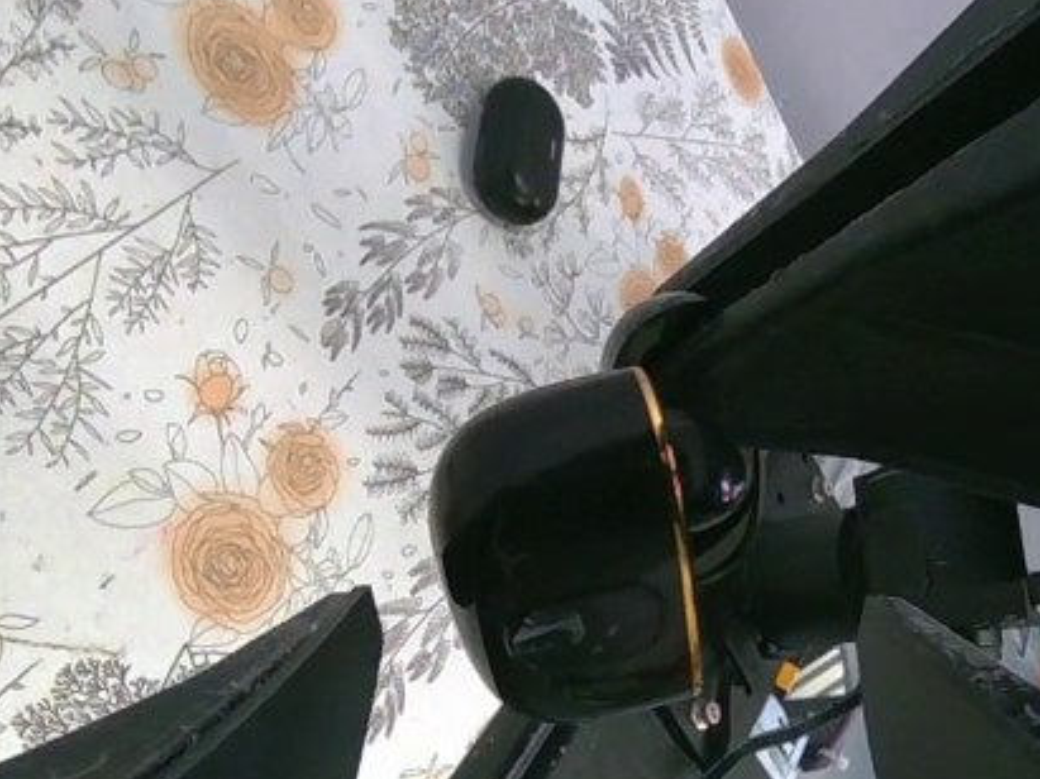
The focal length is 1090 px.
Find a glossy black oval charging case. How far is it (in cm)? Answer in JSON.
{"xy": [522, 117], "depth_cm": 45.2}
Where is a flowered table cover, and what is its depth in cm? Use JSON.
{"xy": [44, 297], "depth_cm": 30.1}
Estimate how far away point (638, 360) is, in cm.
14.7
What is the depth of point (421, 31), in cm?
44.3
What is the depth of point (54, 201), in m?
0.309
